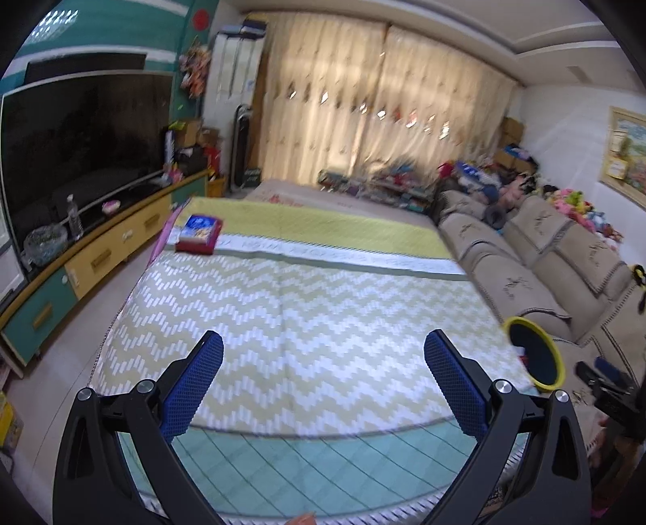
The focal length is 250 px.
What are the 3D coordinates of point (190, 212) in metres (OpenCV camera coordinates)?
(-0.270, -0.113, 0.457)

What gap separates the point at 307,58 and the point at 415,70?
4.034 ft

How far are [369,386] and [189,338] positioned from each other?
0.210 m

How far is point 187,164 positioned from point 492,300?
94.22 inches

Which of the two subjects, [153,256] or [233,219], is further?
[233,219]

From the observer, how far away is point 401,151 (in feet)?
8.597

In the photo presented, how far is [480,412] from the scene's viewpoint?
0.056 metres

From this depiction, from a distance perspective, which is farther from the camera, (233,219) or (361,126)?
(361,126)

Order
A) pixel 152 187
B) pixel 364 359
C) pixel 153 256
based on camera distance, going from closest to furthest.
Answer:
1. pixel 364 359
2. pixel 153 256
3. pixel 152 187

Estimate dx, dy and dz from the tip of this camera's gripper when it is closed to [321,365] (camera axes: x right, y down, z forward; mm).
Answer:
(2, 75, 130)

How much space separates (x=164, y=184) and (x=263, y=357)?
1.795m

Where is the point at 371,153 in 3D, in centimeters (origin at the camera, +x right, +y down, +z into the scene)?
(61.2, -136.0, 271.8)

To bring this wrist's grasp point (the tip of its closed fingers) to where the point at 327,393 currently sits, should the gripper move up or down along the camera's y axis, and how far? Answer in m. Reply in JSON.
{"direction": "down", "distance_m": 0.096}

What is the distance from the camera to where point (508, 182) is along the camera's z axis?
77.58 inches

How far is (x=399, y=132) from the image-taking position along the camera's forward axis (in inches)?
98.30

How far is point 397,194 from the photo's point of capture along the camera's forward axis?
102.09 inches

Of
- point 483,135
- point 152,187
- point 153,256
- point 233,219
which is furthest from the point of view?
point 483,135

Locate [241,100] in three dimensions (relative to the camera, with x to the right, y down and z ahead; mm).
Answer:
(-829, -1735, 2071)

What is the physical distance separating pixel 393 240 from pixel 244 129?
2220mm

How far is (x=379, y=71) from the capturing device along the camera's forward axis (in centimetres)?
210.0

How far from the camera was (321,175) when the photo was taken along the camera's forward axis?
2.700 m

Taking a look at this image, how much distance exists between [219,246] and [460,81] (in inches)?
124.82

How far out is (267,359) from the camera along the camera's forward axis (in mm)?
254

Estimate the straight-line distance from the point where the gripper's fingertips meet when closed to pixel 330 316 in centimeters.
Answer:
19.6

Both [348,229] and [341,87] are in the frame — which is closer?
[348,229]

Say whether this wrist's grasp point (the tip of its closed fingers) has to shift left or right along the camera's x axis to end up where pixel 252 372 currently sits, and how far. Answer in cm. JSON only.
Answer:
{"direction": "left", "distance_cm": 7.1}

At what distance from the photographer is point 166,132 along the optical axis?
4.940 ft
